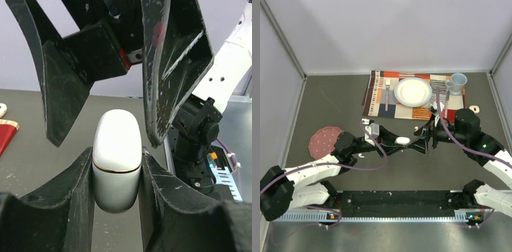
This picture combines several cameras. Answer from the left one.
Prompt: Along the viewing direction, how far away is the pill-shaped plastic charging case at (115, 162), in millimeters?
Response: 99

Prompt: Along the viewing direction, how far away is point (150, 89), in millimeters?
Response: 131

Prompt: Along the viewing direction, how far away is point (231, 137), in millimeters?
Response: 605

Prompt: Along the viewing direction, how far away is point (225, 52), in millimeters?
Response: 423

